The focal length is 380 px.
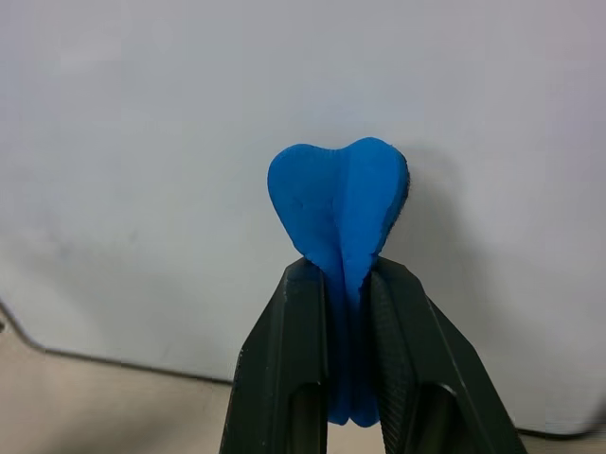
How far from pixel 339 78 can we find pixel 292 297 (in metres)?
0.06

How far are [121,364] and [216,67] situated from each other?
169 millimetres

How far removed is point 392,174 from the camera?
85 millimetres

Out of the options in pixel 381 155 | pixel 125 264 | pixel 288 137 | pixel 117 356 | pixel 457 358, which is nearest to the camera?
pixel 457 358

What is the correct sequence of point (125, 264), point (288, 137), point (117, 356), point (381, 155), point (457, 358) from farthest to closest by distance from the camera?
point (117, 356) > point (125, 264) > point (288, 137) > point (381, 155) > point (457, 358)

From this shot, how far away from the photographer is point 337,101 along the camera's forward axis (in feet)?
0.34

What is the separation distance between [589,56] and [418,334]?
0.07 meters

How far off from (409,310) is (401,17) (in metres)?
0.07

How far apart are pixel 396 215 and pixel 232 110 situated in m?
0.06

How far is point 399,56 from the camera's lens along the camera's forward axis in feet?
0.30

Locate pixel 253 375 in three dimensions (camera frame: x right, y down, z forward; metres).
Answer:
(-0.007, 0.025, 0.062)

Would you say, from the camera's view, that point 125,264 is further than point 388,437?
Yes

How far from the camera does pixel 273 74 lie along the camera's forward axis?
4.01 inches

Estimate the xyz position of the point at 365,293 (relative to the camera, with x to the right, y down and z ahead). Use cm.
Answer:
(1.5, 1.5, 8.2)

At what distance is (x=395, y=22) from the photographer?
3.45 inches

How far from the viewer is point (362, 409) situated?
0.263 ft

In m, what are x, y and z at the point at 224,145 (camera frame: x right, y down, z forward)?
(-0.023, -0.025, 0.116)

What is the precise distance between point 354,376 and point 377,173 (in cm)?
4.6

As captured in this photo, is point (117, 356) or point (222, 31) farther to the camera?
point (117, 356)

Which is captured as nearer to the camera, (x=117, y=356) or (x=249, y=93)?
(x=249, y=93)

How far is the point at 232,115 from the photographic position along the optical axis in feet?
0.36

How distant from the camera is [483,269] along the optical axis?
117 mm

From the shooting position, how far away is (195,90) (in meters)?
0.11
